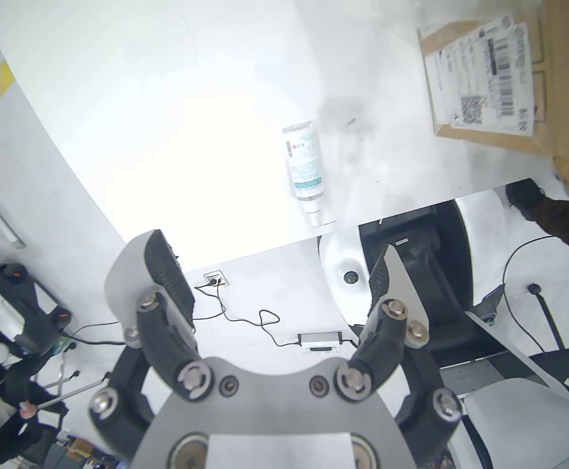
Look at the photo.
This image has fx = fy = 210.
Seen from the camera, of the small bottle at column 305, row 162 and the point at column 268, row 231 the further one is the point at column 268, row 231.
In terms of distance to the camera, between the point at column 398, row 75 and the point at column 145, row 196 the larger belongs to the point at column 145, row 196.
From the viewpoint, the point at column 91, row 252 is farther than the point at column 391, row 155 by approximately 1036 mm.
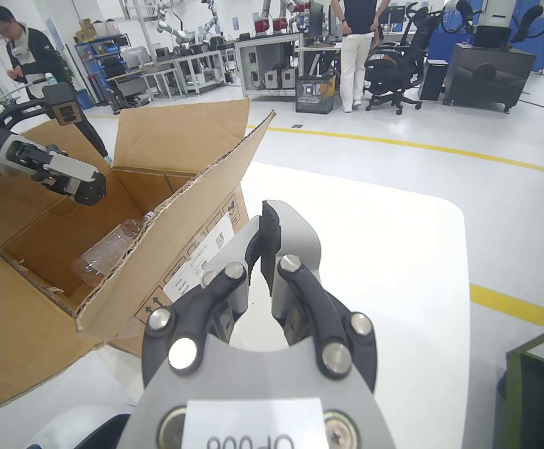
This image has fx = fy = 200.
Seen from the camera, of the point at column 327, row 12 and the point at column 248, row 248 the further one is the point at column 327, row 12.
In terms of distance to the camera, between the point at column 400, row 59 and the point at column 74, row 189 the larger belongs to the point at column 400, row 59.
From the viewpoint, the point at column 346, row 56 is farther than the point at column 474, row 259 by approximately 1112 mm.
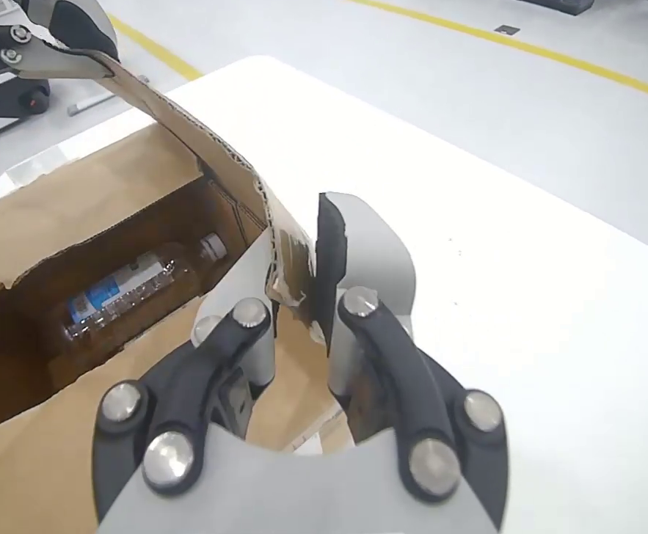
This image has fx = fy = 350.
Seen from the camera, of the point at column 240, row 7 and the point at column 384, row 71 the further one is the point at column 240, row 7.
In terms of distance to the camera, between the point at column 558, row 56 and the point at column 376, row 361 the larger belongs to the point at column 558, row 56.
